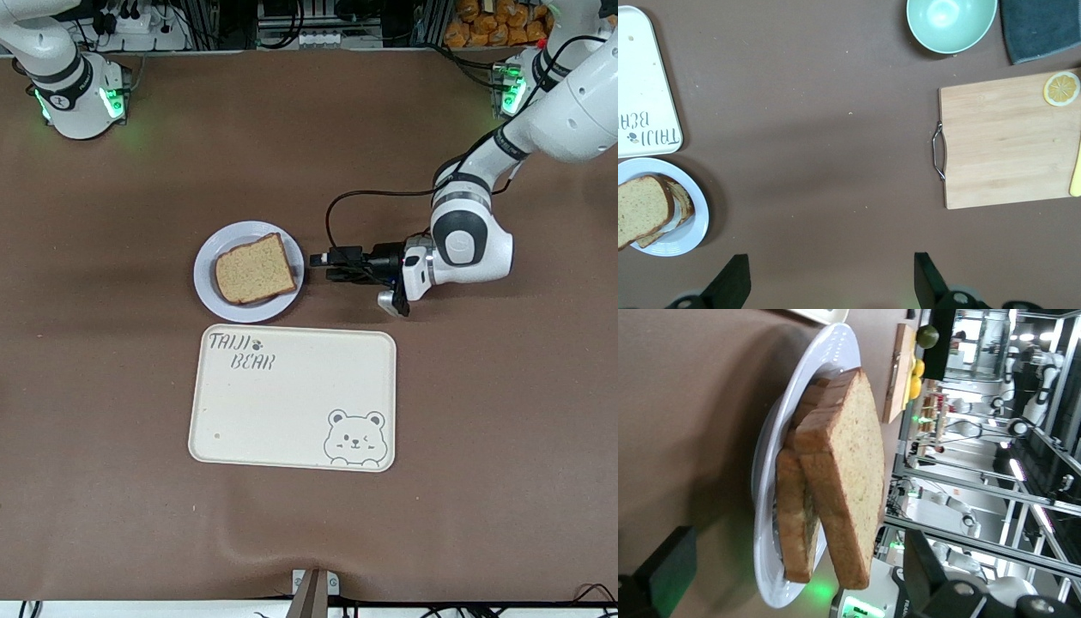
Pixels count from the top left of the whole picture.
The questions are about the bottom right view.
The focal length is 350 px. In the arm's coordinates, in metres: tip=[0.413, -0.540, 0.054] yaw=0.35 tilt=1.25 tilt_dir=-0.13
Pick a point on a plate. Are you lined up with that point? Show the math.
Plate: pixel (766, 465)
Spot straight below the gripper: (689, 513)
Gap right in the picture ≈ 0.030 m
Gap up in the picture ≈ 0.018 m
Picture right, in the arm's axes = (cos(yaw), sin(yaw)) = (cos(0.35), sin(0.35)) = (0.939, 0.343)
Picture up, in the arm's axes = (-sin(yaw), cos(yaw)) = (-0.343, 0.939)
Move = gap right · picture right + gap up · picture up = 0.030 · (0.939, 0.343) + 0.018 · (-0.343, 0.939) = (0.022, 0.027) m
New position = tip + move = (0.413, -0.540) + (0.022, 0.027) = (0.435, -0.513) m
Distance to move = √(0.022² + 0.027²) = 0.035 m
Lined up (within 0.02 m)? 0.035 ≥ 0.02, so no
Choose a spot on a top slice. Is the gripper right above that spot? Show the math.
Top slice: pixel (847, 474)
Spot straight below the gripper: (689, 513)
Gap right in the picture ≈ 0.056 m
Gap up in the picture ≈ 0.000 m
Picture right, in the arm's axes = (cos(yaw), sin(yaw)) = (cos(0.35), sin(0.35)) = (0.939, 0.343)
Picture up, in the arm's axes = (-sin(yaw), cos(yaw)) = (-0.343, 0.939)
Move = gap right · picture right + gap up · picture up = 0.056 · (0.939, 0.343) + 0.000 · (-0.343, 0.939) = (0.053, 0.019) m
New position = tip + move = (0.413, -0.540) + (0.053, 0.019) = (0.466, -0.521) m
Distance to move = √(0.053² + 0.019²) = 0.056 m
Lined up (within 0.02 m)? 0.056 ≥ 0.02, so no
